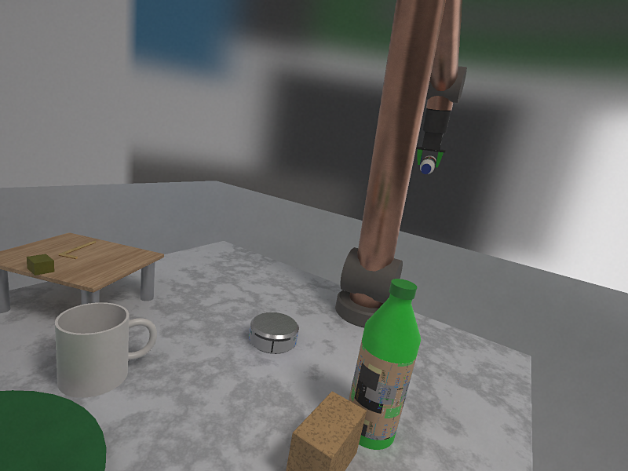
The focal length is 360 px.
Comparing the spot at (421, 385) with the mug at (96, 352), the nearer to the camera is the mug at (96, 352).
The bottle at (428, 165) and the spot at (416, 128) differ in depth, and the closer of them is the spot at (416, 128).
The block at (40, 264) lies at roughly 0.535 m from the camera.
